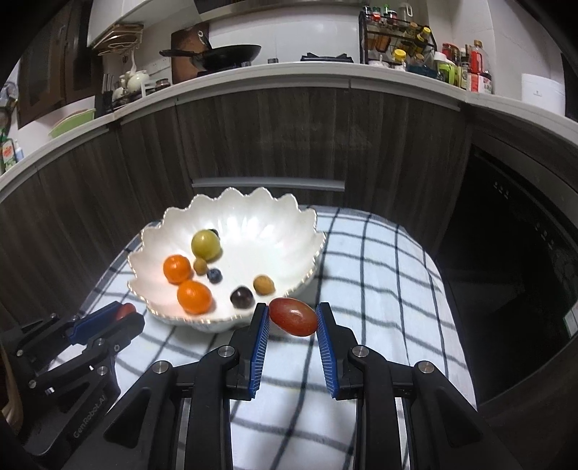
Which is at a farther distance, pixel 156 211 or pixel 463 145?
pixel 156 211

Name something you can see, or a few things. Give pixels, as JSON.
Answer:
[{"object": "bottles", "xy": [473, 72]}]

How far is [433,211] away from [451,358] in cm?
64.1

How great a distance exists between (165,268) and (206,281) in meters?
0.065

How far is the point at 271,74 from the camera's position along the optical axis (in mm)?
486

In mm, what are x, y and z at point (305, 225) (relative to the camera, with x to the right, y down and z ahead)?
(21, -36, 332)

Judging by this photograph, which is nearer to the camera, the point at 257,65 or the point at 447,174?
the point at 257,65

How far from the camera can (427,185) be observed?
24.62 inches

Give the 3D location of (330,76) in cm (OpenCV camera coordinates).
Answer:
(11.0, -48.6, 48.2)

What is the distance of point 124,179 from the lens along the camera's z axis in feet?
2.586

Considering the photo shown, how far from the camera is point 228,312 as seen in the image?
26.4cm

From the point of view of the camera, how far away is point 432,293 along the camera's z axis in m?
0.265

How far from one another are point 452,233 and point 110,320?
33.65 inches

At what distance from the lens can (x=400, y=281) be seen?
0.965 ft

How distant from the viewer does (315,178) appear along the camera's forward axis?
0.706 m

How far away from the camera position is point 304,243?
1.049 feet

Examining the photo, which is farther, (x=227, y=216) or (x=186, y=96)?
(x=186, y=96)

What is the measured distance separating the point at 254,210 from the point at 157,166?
0.683 meters
